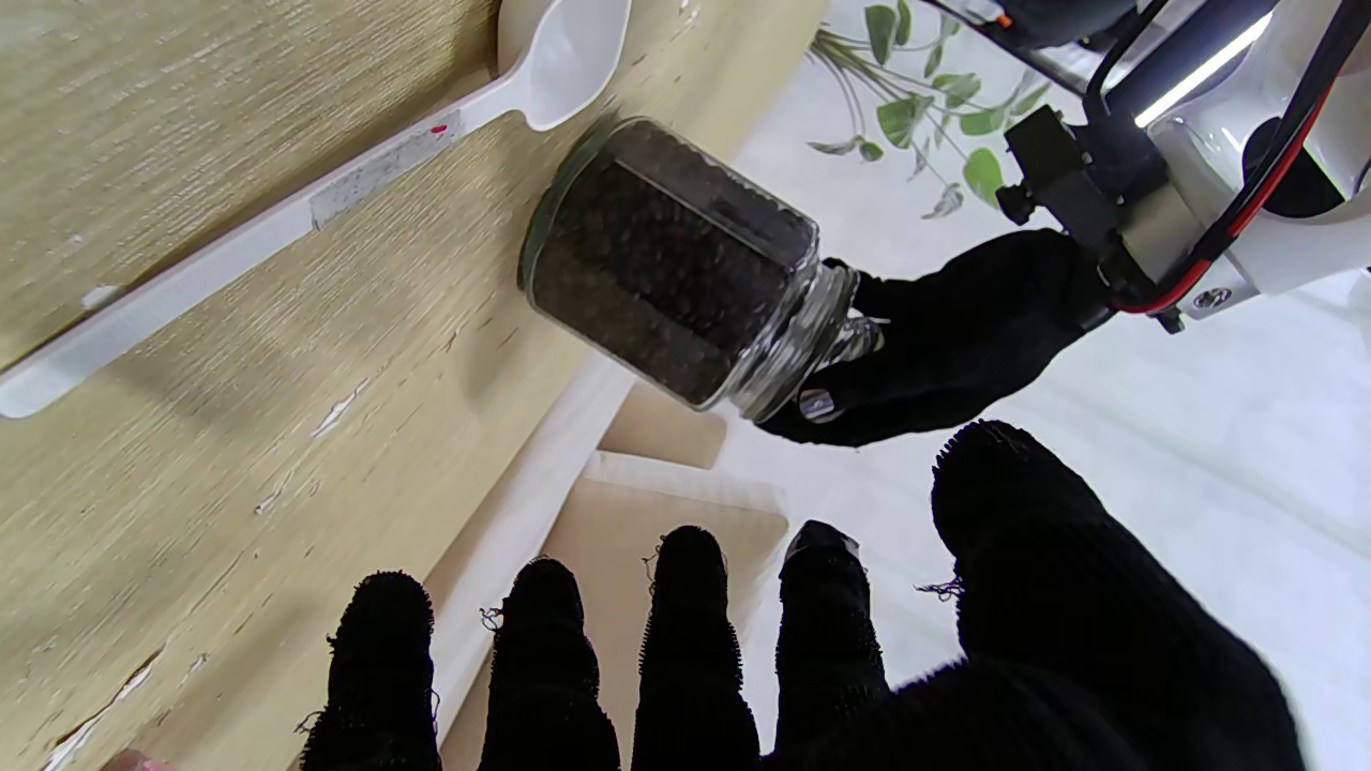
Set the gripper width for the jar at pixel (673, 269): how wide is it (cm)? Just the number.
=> 10.3
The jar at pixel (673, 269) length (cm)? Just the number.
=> 15.3
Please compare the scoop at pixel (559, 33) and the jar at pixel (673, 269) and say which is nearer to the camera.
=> scoop
